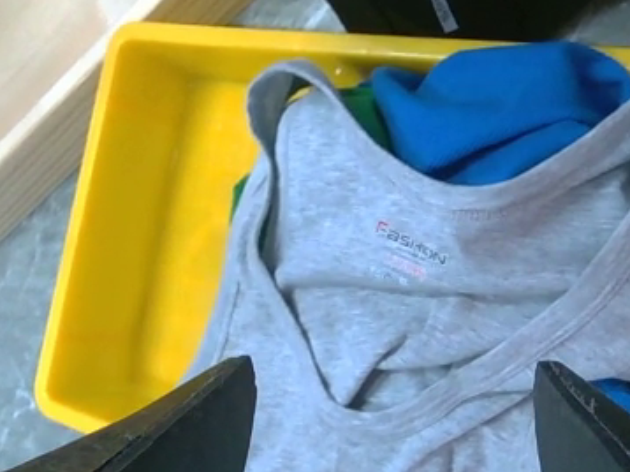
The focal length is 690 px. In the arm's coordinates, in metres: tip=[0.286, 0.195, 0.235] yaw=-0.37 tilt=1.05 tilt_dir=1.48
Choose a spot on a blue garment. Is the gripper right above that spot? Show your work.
Blue garment: at (516, 108)
Where the gripper would land: (598, 369)
Offset right in the image ≈ -0.010 m
Offset up in the image ≈ 0.102 m
Image right, in the arm's axes = (cos(yaw), sin(yaw)) = (cos(-0.37), sin(-0.37)) = (0.932, -0.362)
Image up, in the arm's axes = (-sin(yaw), cos(yaw)) = (0.362, 0.932)
Move = offset right × image right + offset up × image up = -0.010 × (0.932, -0.362) + 0.102 × (0.362, 0.932) = (0.028, 0.099) m
Goal = tip + move = (0.286, 0.195) + (0.028, 0.099) = (0.314, 0.294) m
Distance to move = √(0.028² + 0.099²) = 0.103 m
Lined up (within 0.02 m)? 0.103 ≥ 0.02, so no
